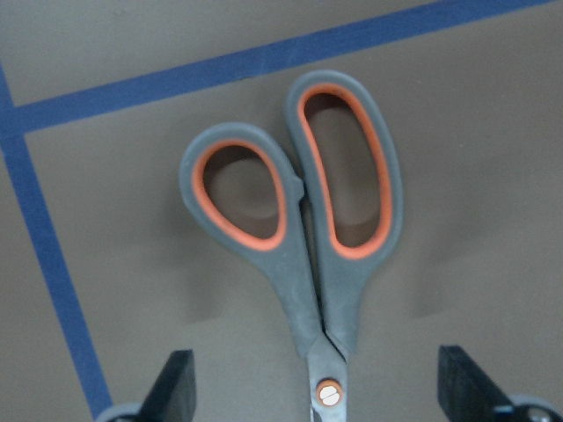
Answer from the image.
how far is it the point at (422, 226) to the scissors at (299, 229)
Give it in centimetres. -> Roughly 5 cm.
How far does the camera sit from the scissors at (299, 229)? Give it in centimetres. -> Its depth is about 15 cm.
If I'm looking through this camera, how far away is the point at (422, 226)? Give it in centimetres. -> Roughly 16 cm from the viewpoint.
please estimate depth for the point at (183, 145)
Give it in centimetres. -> Approximately 15 cm.
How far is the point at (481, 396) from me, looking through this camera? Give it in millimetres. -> Somewhere near 114 mm.
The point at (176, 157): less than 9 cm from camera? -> No
